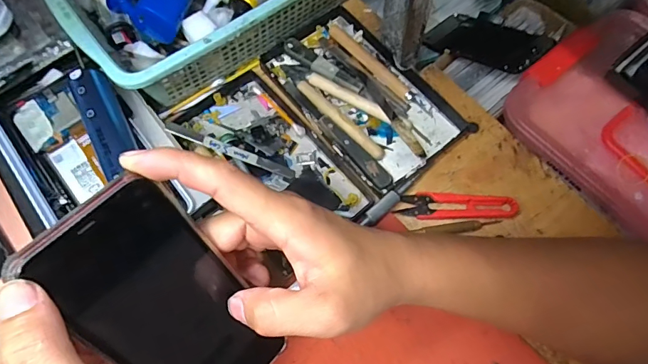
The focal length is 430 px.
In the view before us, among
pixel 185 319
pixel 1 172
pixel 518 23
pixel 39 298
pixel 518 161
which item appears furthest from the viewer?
pixel 518 23

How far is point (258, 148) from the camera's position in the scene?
383 millimetres

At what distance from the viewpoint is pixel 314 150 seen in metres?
0.388

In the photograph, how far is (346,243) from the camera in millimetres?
233

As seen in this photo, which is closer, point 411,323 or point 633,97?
point 411,323

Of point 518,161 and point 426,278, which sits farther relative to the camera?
point 518,161

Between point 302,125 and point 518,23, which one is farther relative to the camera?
point 518,23

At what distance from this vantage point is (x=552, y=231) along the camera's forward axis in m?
0.354

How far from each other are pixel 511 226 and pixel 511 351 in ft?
0.336

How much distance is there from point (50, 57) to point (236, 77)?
0.517 ft

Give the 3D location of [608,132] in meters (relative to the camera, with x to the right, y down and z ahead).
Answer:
(0.277, -0.047, 0.419)

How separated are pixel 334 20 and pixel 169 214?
0.971 feet

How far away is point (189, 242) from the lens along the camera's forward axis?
22.9cm

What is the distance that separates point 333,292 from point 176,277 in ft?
0.281

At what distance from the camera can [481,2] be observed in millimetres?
576

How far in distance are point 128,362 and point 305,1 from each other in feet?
1.071

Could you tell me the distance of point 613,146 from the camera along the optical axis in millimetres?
411

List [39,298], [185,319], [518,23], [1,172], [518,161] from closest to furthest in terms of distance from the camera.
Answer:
[39,298] < [185,319] < [1,172] < [518,161] < [518,23]

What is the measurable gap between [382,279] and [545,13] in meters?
0.460

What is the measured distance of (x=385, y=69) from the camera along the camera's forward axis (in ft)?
1.342

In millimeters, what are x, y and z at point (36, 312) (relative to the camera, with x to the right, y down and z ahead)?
(-117, 53, 173)

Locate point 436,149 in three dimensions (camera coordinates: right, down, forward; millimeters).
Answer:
(100, -27, 383)

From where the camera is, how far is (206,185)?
0.211 m
